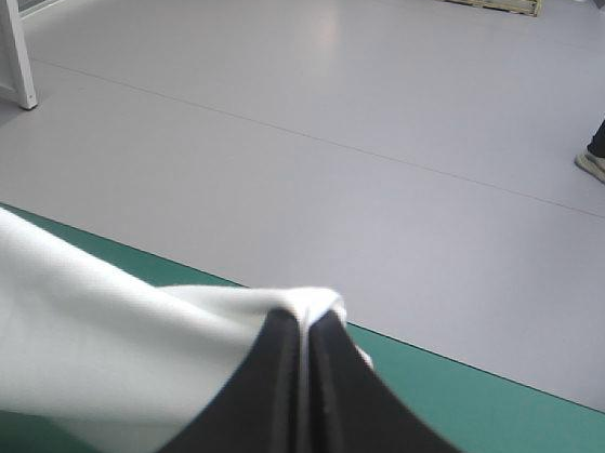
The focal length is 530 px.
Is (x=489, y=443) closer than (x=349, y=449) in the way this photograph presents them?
No

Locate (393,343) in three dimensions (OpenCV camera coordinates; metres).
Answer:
(0.108, 0.139, 0.646)

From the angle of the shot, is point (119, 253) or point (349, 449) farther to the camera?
point (119, 253)

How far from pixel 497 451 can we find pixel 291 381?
0.55m

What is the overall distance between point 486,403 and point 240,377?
0.58 metres

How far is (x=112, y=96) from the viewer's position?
2.49 m

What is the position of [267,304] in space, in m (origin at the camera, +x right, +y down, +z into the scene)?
(-0.009, 0.020, 0.137)

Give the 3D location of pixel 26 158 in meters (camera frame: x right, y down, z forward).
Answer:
(-1.076, -0.266, 2.075)

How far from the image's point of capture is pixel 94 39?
9.820 ft

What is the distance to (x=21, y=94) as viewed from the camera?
91.91 inches

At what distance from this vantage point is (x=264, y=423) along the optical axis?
0.248ft

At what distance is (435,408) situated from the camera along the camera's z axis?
1.931ft

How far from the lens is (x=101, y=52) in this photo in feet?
9.40

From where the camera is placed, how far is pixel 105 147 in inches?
85.69

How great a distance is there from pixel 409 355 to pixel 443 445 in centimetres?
58.8

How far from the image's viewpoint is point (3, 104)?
2351 millimetres

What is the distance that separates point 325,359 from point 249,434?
0.083 ft

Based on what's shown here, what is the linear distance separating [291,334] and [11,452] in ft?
1.66

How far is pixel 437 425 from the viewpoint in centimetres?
57.3

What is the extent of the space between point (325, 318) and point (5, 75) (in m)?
2.64
